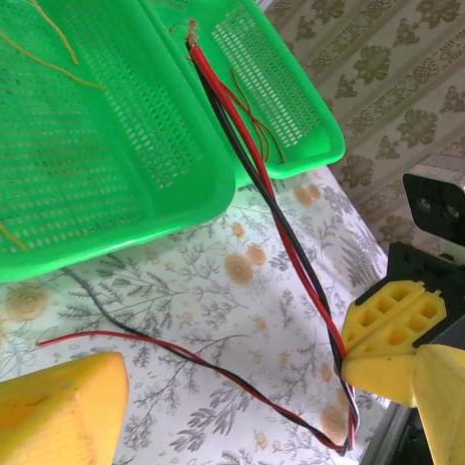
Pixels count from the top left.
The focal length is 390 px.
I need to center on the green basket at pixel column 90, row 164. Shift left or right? Left.
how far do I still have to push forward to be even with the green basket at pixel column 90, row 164 0.302 metres.
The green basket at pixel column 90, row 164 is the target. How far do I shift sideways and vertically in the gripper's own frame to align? 0.173 metres left / 0.042 metres down.
